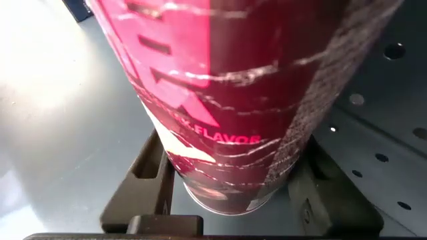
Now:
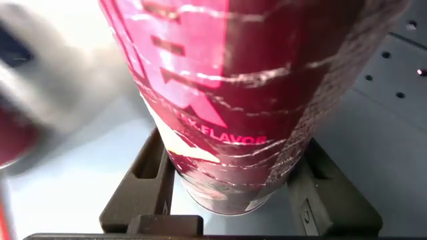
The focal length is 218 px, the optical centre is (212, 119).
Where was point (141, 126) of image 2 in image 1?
[26, 214]
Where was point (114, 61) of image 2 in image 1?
[13, 113]
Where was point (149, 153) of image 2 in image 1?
on the gripper
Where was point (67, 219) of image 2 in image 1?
out of view
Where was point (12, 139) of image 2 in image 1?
out of view
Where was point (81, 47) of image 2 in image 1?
out of view
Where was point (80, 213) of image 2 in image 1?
out of view
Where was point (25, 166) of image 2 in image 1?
out of view
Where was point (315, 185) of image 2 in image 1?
on the gripper
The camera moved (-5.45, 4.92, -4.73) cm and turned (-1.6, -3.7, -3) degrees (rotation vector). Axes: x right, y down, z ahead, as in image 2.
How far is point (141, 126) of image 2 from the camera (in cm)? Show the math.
Same point in image 1: (26, 214)
Lens distortion: small
Corrected for the turn = (26, 214) rotated by (1.6, 3.7, 3) degrees = (47, 193)
Shift in x = 47 − 141 = -94 px
Pixels from centre = 47 − 212 = -165 px
Depth = (focal length × move right − pixels from centre × move ahead) / shift = (218 × (-5.45) − (-165) × (-4.73)) / (-94) = (-1188.1 − 780.45) / (-94) = -1968.55 / (-94) = 20.9 cm
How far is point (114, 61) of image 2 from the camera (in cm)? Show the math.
Same point in image 1: (13, 113)
Lens distortion: small
Corrected for the turn = (13, 113) rotated by (1.6, 3.7, 3) degrees = (38, 98)
Shift in x = 38 − 114 = -76 px
Pixels from centre = 38 − 212 = -174 px
Depth = (focal length × move right − pixels from centre × move ahead) / shift = (218 × (-5.45) − (-174) × (-4.73)) / (-76) = (-1188.1 − 823.02) / (-76) = -2011.12 / (-76) = 26.5 cm
